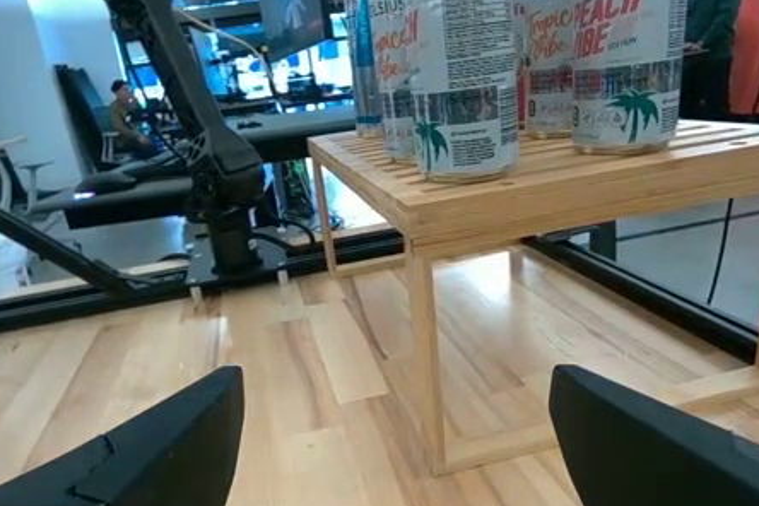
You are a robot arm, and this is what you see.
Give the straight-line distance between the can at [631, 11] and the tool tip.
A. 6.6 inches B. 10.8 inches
B
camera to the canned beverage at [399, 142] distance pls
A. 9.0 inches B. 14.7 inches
B
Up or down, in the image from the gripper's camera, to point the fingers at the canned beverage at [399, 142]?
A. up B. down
A
